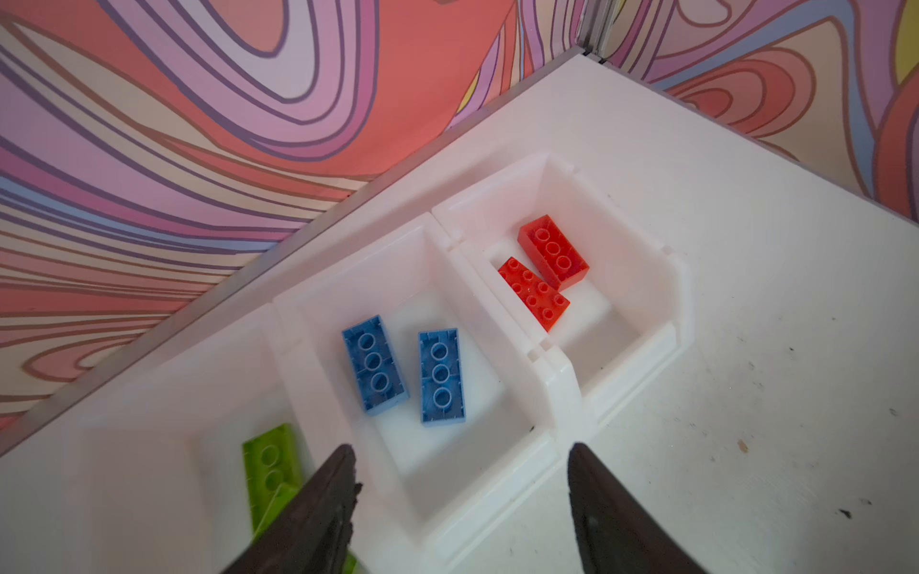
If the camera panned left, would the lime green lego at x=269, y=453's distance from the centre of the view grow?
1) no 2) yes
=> 1
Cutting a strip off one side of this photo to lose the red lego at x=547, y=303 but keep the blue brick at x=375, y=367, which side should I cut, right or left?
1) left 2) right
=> 2
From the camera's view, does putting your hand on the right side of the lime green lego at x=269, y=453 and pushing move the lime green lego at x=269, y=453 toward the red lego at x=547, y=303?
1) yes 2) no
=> 2
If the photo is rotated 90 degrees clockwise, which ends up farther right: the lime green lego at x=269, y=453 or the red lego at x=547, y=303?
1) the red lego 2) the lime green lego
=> 1
